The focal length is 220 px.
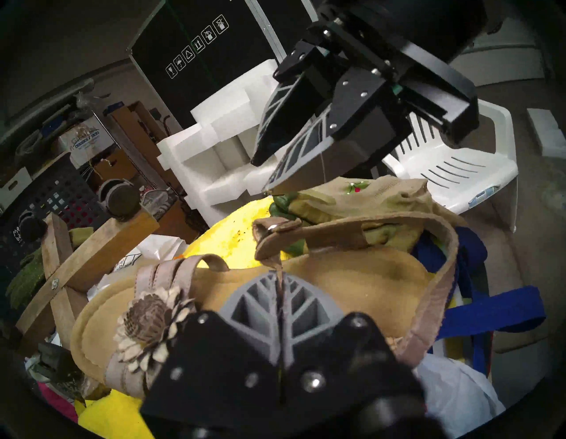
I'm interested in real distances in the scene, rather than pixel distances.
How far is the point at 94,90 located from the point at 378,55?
3.110 m

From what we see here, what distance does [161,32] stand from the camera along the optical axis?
93.2 centimetres

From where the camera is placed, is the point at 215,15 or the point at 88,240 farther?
the point at 215,15

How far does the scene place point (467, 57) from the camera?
1.748 meters

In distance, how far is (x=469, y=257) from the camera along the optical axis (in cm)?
15.3

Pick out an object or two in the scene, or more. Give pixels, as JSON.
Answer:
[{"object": "buckle", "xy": [270, 228]}]

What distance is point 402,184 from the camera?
0.230 m

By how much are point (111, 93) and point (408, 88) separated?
10.588 ft

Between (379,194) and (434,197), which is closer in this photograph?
(379,194)

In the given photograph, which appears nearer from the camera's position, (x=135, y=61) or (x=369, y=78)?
(x=369, y=78)

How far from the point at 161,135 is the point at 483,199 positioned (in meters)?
3.061

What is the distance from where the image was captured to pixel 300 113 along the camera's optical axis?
0.501 ft

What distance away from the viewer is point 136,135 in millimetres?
2228

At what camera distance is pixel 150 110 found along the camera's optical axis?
255.2cm

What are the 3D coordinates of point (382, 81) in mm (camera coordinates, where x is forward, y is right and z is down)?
(78, 40, -54)

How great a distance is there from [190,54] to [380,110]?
1.305 metres

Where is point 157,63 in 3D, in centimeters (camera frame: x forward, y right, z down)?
(107.7, -71.6, -89.0)

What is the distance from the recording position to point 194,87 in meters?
1.112
